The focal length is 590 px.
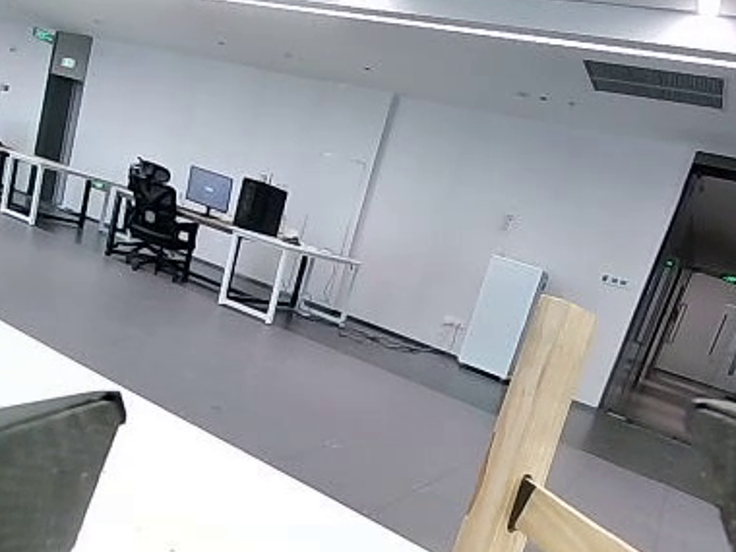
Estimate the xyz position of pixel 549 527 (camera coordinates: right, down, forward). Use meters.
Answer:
(0.083, 0.114, 0.250)

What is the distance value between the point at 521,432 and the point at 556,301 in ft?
0.210

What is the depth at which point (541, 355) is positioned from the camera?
0.878 feet

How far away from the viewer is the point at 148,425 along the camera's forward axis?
21.84 inches

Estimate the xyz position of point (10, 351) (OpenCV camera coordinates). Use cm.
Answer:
(-38.0, 8.4, 65.3)

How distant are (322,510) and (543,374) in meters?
0.284

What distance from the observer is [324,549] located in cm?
41.5

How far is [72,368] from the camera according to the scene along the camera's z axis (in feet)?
2.131

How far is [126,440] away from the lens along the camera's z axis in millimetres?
509

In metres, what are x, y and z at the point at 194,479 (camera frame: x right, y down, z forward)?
(-0.142, 0.166, 0.471)

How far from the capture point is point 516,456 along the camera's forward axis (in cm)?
26.7

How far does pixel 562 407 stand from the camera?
27.1cm

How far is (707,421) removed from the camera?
0.276 ft

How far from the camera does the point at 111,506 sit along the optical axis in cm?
40.0
